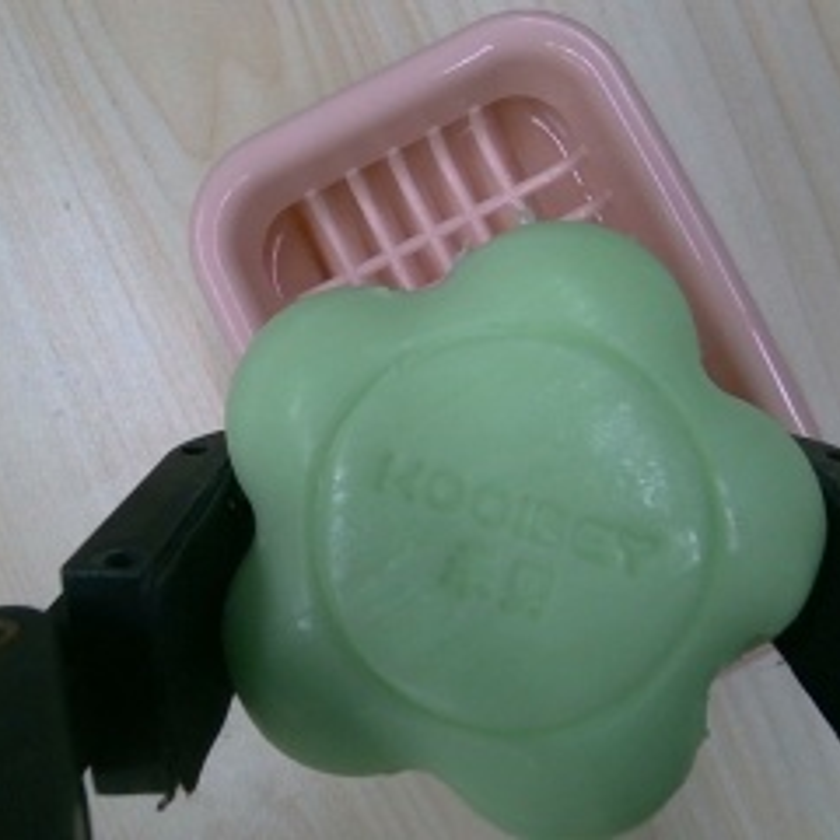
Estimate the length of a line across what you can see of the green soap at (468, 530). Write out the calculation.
Physical size ≈ 5.6 cm
Opposite edges: (260, 530), (824, 530)
Apparent size = 824 − 260 = 564 px
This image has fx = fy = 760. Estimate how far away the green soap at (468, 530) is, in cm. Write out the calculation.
Depth = focal length × physical size / apparent size = 760 × 5.6 / 564 = 7.5 cm
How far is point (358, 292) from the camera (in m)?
0.079
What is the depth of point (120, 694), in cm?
6.6
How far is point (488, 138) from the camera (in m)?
0.144
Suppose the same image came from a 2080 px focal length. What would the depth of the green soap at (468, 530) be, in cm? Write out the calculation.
Depth = focal length × physical size / apparent size = 2080 × 5.6 / 564 = 20.7 cm
